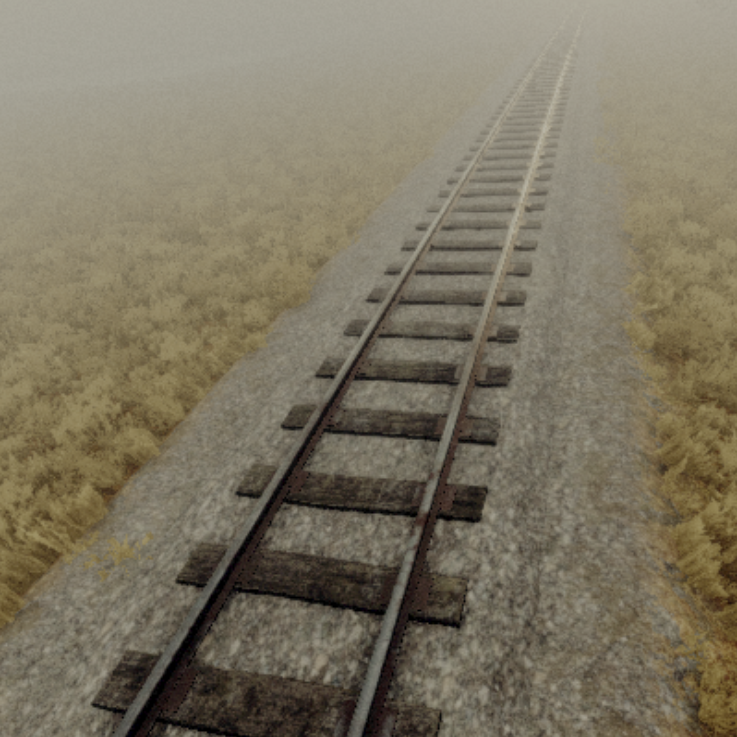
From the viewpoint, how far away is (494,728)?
3841 millimetres

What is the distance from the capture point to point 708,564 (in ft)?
15.8

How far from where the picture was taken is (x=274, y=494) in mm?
5754

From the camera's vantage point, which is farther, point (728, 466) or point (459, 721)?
point (728, 466)

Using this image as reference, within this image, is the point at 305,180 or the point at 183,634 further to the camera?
the point at 305,180

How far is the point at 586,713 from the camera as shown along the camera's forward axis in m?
3.91

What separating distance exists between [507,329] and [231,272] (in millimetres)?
6737

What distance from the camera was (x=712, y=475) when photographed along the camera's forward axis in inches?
236

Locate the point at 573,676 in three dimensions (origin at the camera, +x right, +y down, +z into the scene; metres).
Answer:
(1.50, 2.25, 4.13)

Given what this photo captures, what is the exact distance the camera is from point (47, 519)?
274 inches

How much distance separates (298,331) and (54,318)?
17.0 feet

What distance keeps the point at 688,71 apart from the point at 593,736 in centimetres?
3054

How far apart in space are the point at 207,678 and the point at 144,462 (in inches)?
137

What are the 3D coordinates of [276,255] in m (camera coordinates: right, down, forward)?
(-1.88, -2.35, 12.69)

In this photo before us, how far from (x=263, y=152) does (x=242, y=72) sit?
28.9 metres

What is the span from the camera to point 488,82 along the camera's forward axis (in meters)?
31.4

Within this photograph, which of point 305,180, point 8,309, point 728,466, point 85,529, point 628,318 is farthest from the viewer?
point 305,180

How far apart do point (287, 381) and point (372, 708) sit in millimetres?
4747

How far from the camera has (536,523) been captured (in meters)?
5.33

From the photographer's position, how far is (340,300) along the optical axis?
33.1ft

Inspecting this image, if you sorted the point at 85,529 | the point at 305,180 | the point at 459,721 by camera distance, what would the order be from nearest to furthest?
the point at 459,721 < the point at 85,529 < the point at 305,180

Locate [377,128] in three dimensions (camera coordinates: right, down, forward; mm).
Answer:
(443, -9106, 22747)
